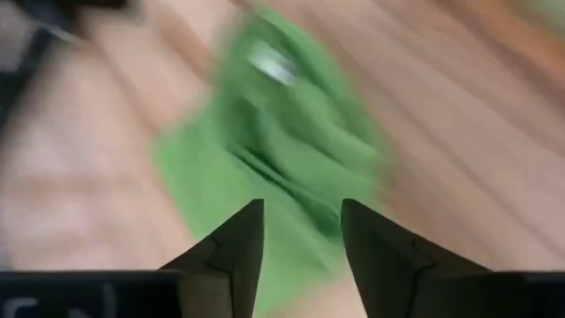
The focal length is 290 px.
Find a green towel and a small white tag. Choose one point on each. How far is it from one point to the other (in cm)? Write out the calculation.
Green towel: pixel (275, 145), depth ≈ 22.6 cm
Small white tag: pixel (271, 63), depth ≈ 23.3 cm
Offset across the image ≈ 6.8 cm
Depth offset = 23.3 - 22.6 = 0.7 cm
Straight-line distance = sqrt(offset across the image^2 + depth offset^2) = sqrt(6.8^2 + 0.7^2) = 6.8 cm
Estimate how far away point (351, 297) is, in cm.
19.3
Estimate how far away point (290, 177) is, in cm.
21.9
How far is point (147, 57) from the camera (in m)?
0.298
